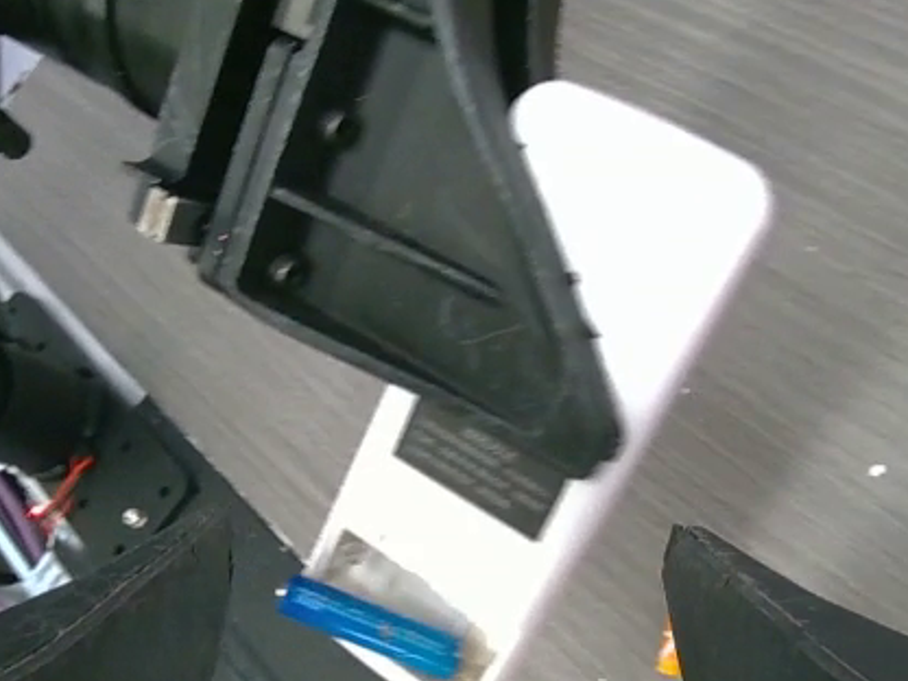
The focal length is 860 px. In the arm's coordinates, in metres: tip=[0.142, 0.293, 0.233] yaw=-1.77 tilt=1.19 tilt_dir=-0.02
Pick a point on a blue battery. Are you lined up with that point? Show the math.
Blue battery: pixel (324, 607)
Going straight down, the gripper lands at: (507, 562)
Offset right in the image ≈ -0.043 m
Offset up in the image ≈ -0.008 m
Image right, in the arm's axes = (cos(yaw), sin(yaw)) = (cos(-1.77), sin(-1.77)) = (-0.198, -0.980)
Image up, in the arm's axes = (-sin(yaw), cos(yaw)) = (0.980, -0.198)
Move = offset right × image right + offset up × image up = -0.043 × (-0.198, -0.980) + (-0.008) × (0.980, -0.198) = (0.001, 0.044) m
New position = tip + move = (0.142, 0.293) + (0.001, 0.044) = (0.143, 0.337) m
Distance to move = √(0.001² + 0.044²) = 0.044 m
Lined up (within 0.02 m)? 0.044 ≥ 0.02, so no
